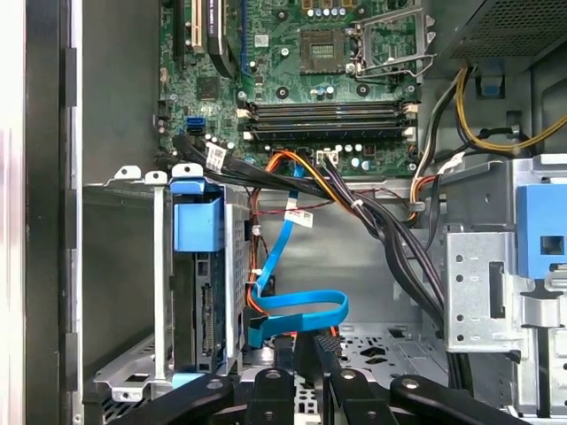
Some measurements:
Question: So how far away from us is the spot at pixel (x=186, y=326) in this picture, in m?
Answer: Approximately 0.196m.

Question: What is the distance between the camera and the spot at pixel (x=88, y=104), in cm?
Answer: Approximately 22.4cm.

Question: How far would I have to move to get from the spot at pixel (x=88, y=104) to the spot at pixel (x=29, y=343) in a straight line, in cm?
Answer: Approximately 14.5cm.

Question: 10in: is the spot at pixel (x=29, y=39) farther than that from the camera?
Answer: No.

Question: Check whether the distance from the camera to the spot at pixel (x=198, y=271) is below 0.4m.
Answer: Yes.

